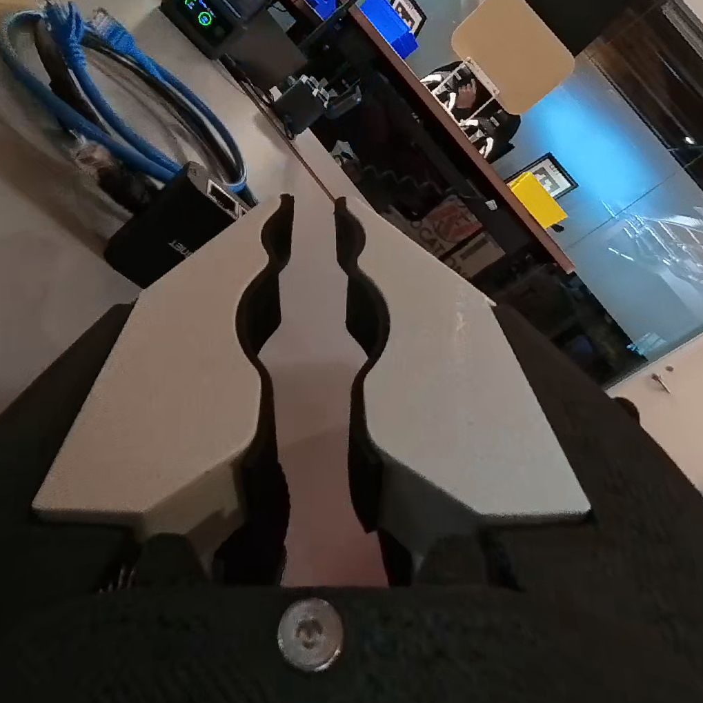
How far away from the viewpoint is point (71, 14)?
0.718 ft

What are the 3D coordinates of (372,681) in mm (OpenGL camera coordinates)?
(1, -27, -53)

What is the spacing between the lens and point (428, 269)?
10.6 centimetres

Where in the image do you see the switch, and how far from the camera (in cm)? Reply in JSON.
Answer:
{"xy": [170, 231], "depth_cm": 20.7}

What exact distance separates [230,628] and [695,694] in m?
0.042

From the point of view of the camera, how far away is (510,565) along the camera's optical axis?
0.218ft

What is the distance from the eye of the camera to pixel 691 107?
3448mm

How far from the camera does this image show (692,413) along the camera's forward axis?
407.6 centimetres

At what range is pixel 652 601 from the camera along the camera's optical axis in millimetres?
64

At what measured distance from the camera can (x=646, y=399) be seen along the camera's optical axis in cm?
410.9

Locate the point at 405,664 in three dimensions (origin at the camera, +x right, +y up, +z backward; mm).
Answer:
(4, -26, -55)

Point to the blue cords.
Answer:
(91, 87)

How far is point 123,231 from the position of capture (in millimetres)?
210
